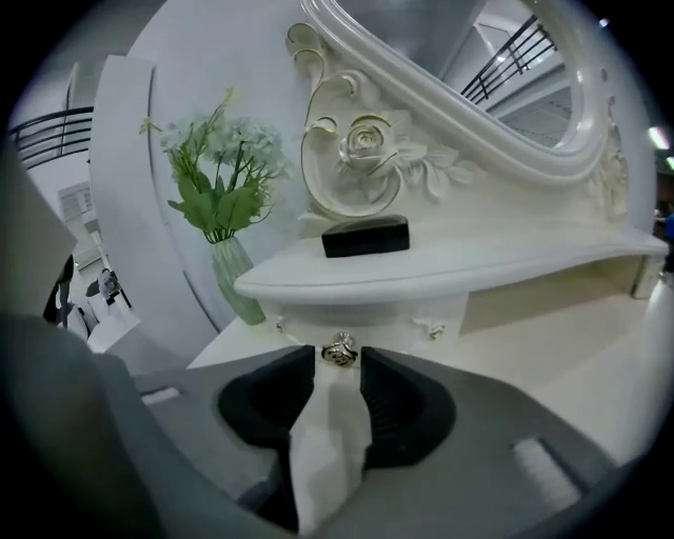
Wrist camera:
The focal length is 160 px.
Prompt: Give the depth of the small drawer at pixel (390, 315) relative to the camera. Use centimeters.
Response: 9.9

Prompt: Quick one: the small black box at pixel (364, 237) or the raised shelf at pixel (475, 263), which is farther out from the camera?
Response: small black box

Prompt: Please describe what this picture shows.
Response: A gripper is positioned in front of a white, ornately carved dressing table with a mirror, a black object on its shelf and a vase of flowers beside it.

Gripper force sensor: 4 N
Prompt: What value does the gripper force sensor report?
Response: It reports 4 N.

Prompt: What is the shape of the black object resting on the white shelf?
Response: It is a rectangular block.

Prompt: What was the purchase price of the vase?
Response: The photo cannot show that.

